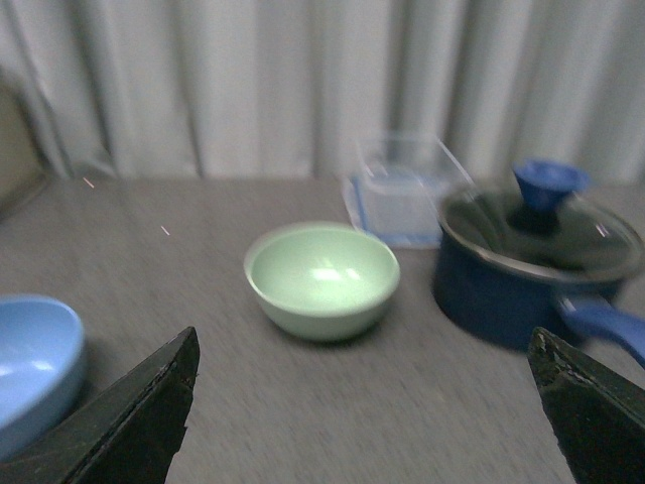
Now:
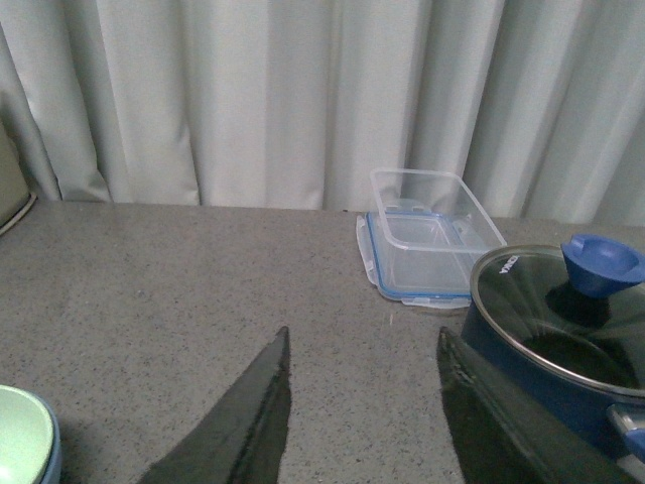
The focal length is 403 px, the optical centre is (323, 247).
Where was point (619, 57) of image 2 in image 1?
out of view
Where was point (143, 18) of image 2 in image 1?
out of view
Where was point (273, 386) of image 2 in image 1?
on the gripper
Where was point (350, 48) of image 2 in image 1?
out of view
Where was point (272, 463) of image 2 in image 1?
on the gripper
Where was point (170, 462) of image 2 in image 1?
on the gripper
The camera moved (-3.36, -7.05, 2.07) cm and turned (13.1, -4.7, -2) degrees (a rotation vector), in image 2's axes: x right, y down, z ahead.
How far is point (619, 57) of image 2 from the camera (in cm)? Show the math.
Same point in image 1: out of view, so can't triangulate
Depth by eye ≈ 54.1 cm
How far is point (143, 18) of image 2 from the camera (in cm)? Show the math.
Same point in image 1: out of view, so can't triangulate
Depth by eye ≈ 48.8 cm
